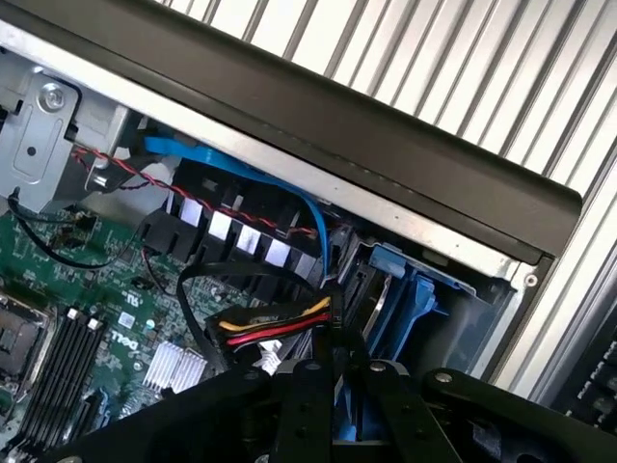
What depth does the camera see the spot at pixel (314,204) at?
Answer: 20.8cm
What depth does the camera see the spot at pixel (391,178) at?
Answer: 15.8cm
What depth does the camera see the spot at pixel (540,202) at?
Answer: 15.6cm
What depth does the camera see the spot at pixel (494,78) at?
Answer: 32.2cm
What depth does the camera see the spot at pixel (319,397) at?
Answer: 9.0cm
What depth does the camera see the spot at pixel (21,70) at?
Answer: 24.6cm
i need the depth for the spot at pixel (311,269)
Answer: 23.7cm
